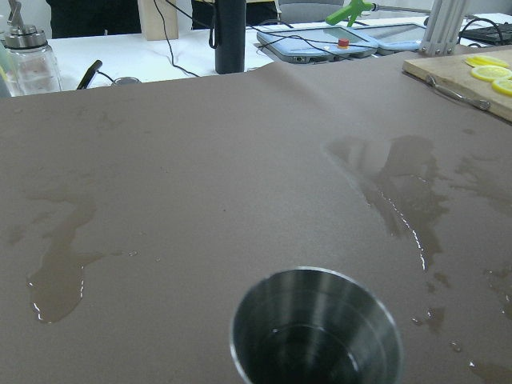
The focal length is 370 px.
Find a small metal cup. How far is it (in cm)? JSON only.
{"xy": [308, 326], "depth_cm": 12.9}
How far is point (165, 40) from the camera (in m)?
1.094
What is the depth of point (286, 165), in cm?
38.9
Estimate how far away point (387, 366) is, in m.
0.102
